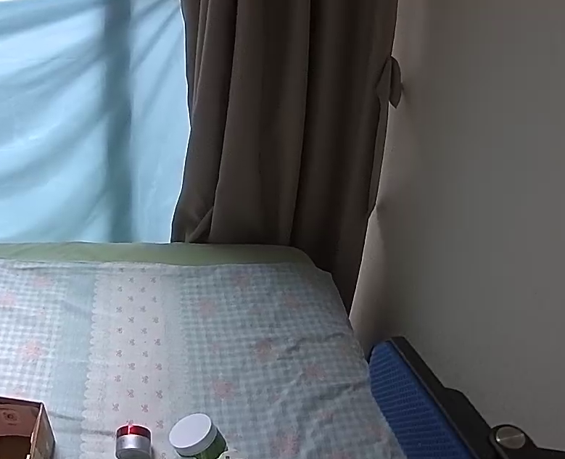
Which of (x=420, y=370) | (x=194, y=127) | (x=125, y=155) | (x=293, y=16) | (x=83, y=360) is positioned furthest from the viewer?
(x=125, y=155)

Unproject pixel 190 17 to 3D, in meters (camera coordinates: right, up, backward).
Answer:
(-0.184, 0.463, -0.877)

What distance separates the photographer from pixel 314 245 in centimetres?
117.5

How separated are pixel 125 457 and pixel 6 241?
89.2 cm

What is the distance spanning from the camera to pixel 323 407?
71.0 cm

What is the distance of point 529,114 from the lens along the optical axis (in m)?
0.624

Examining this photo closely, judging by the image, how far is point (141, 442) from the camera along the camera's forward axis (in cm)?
56.5

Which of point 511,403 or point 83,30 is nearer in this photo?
point 511,403

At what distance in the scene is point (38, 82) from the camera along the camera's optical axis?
0.978m

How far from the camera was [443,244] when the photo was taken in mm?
875

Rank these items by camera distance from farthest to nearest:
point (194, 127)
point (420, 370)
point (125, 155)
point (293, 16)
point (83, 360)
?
point (125, 155)
point (194, 127)
point (293, 16)
point (83, 360)
point (420, 370)

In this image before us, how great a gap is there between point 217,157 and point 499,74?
63.4 centimetres

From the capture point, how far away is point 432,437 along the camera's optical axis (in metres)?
0.092

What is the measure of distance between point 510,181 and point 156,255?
77.4cm

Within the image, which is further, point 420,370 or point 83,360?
point 83,360

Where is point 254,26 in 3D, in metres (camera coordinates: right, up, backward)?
(-0.043, 0.412, -0.839)

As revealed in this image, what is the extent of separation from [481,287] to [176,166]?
2.759 ft

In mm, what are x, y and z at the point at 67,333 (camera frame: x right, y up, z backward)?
(-401, -203, -756)

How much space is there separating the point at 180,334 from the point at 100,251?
12.92 inches

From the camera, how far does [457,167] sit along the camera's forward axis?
2.706ft

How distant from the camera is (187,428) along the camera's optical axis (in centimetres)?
58.4

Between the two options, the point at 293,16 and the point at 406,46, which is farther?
the point at 406,46

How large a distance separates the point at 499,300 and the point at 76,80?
1.078 m
